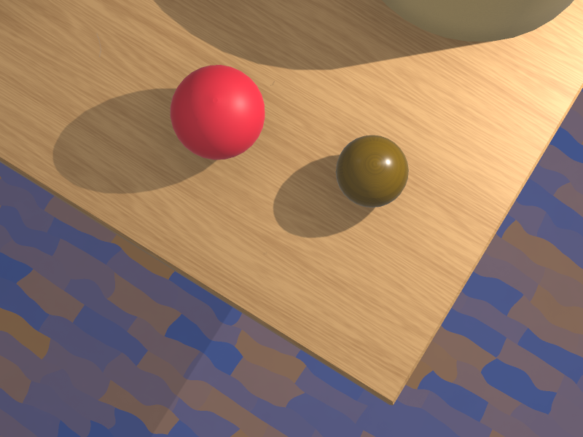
Which sits in front relative to the camera, the ball at (217, 112) or pixel (580, 156)?
ball at (217, 112)

How far apart are pixel (369, 169) and pixel (83, 280) in real space, point to point (mm)?
907

Depth ordering question: pixel (328, 67) in front of pixel (519, 419) relative to the camera? True or false?
true

